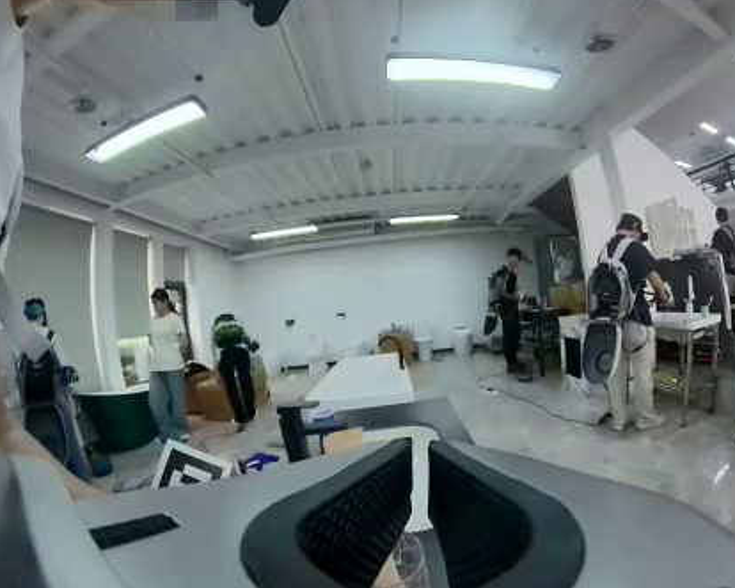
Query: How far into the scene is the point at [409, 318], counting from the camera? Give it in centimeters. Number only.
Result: 476.3
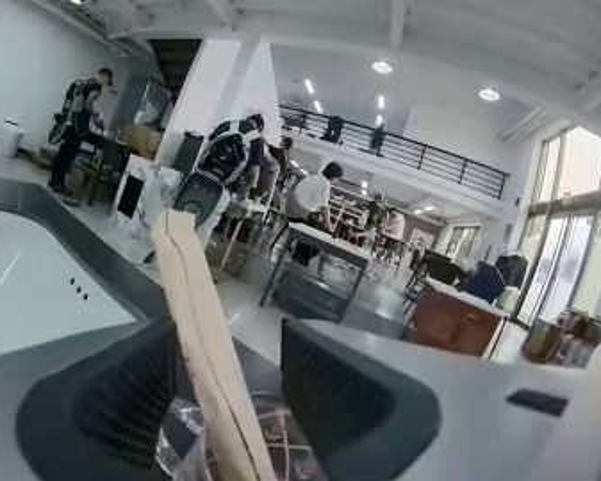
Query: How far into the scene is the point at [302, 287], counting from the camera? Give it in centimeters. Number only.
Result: 248.5
